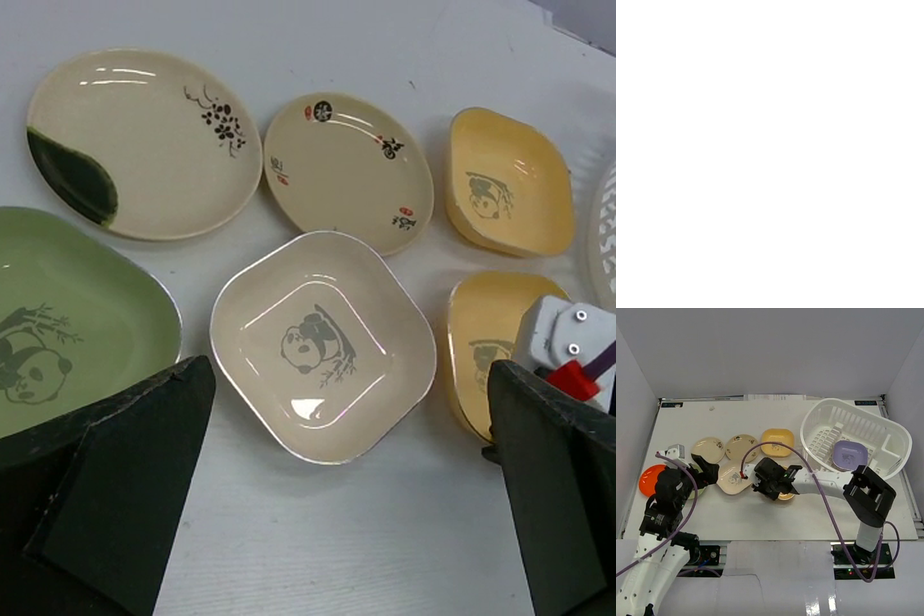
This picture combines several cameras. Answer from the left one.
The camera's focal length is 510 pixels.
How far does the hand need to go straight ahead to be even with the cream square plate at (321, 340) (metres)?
Around 0.14m to go.
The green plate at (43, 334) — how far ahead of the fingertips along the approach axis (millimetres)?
That'd be 95mm.
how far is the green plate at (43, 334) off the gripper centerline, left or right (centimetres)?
Probably 19cm left.
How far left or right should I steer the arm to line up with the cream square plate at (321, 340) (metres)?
About 0.03m left, I think.
